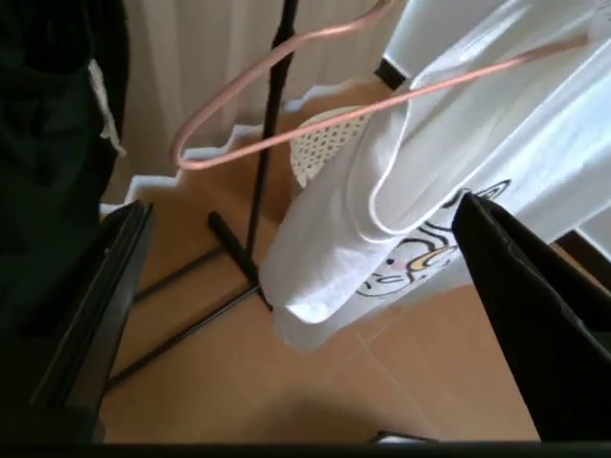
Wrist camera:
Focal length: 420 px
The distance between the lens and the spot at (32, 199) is 30.7 cm.
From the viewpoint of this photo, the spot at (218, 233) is 122.4 cm away.
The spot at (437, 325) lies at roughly 120.9 cm from the camera.
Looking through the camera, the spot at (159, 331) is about 109.7 cm away.
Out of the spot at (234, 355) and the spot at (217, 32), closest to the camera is the spot at (217, 32).
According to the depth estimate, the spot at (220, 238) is 121.8 cm from the camera.
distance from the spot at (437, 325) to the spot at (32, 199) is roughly 111.9 cm
